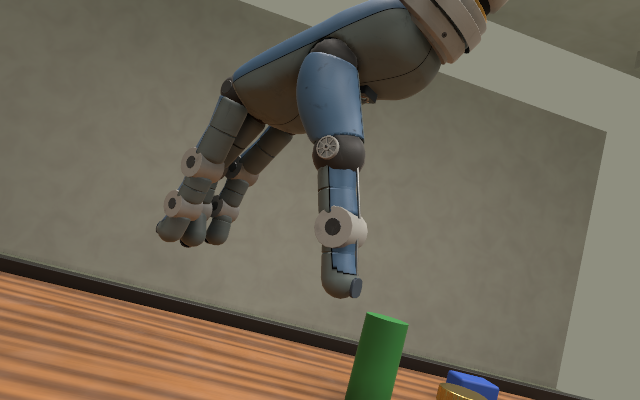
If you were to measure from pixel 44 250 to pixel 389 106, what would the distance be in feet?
16.69

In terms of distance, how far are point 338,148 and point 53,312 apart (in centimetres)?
54.8

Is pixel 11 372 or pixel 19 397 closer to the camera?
pixel 19 397

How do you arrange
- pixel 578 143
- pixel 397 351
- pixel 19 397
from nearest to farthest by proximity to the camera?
pixel 19 397 → pixel 397 351 → pixel 578 143

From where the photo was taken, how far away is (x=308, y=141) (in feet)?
20.71

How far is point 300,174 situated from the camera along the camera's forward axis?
6256mm

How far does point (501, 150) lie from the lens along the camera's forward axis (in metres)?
6.86

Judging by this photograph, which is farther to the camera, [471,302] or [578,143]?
[578,143]

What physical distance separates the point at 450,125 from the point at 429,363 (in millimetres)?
6259

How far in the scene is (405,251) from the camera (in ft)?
21.19

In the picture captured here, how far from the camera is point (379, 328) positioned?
1.904ft

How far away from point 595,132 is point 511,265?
2671 millimetres

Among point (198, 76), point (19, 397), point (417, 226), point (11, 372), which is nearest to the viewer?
point (19, 397)

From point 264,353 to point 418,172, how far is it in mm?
6104

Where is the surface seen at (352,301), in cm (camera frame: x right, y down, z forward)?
(46.4, 144.9, 626.2)

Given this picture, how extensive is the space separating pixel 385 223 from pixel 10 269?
5849 mm

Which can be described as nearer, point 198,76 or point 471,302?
point 198,76

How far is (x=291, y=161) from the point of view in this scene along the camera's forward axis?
6246mm

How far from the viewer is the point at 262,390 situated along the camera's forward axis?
54.4 centimetres

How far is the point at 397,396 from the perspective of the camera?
2.240 ft

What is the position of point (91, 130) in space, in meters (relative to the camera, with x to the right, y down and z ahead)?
(-3.018, -0.918, 5.792)

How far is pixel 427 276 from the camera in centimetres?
649.2

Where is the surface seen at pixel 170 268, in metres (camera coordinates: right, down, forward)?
(-1.994, 0.914, 5.848)
